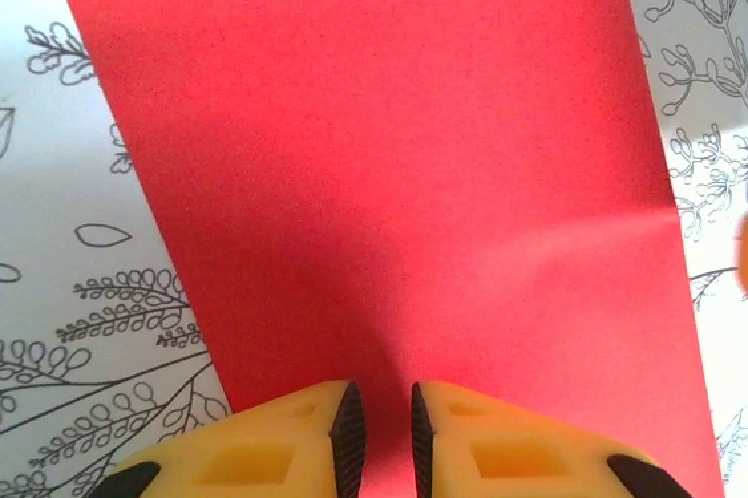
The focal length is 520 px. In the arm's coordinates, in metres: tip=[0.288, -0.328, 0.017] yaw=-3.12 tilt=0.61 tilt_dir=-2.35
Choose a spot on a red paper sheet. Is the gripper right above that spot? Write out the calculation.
Red paper sheet: at (381, 101)
Going straight down, the gripper lands at: (380, 402)
Gap right in the image: about 0.000 m
Gap up in the image: about 0.054 m
Image right, in the arm's axes = (cos(yaw), sin(yaw)) = (cos(-3.12), sin(-3.12)) = (-1.000, -0.022)
Image up, in the arm's axes = (-sin(yaw), cos(yaw)) = (0.022, -1.000)
Move = gap right * image right + gap up * image up = 0.000 * (-1.000, -0.022) + 0.054 * (0.022, -1.000) = (0.001, -0.054) m
Goal = tip + move = (0.288, -0.328) + (0.001, -0.054) = (0.289, -0.382) m
Length of the move = sqrt(0.001^2 + (-0.054)^2) = 0.054 m
Lined up (within 0.02 m)? 0.054 >= 0.02, so no
